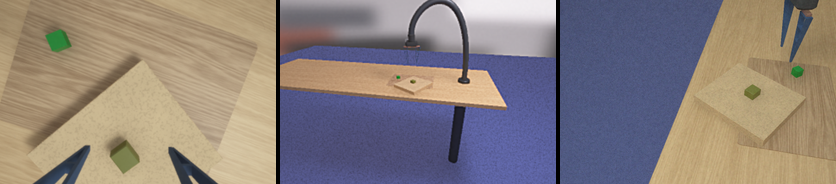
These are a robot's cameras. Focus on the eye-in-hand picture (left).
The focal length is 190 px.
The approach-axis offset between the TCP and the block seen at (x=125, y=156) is 10.0 centimetres.
